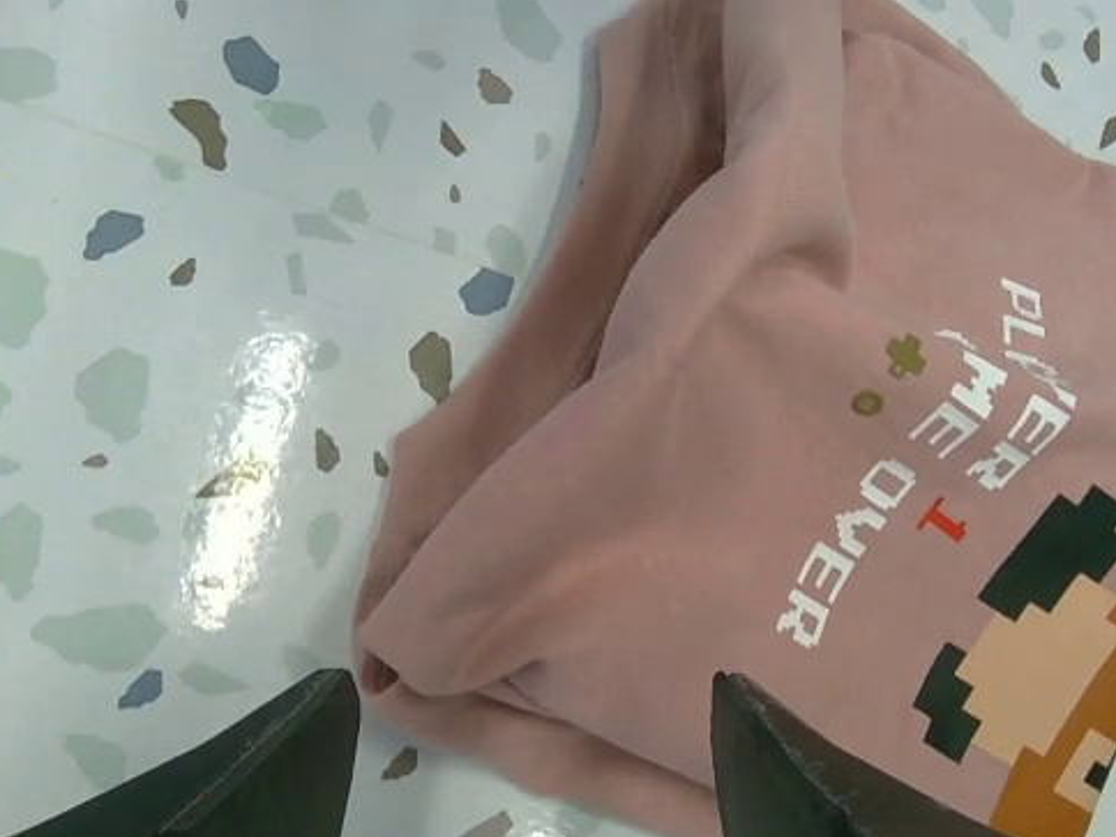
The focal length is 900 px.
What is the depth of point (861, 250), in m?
0.246
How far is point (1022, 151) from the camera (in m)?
0.263
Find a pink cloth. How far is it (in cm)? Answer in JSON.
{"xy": [854, 409], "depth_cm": 21.6}
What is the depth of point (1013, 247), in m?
0.255
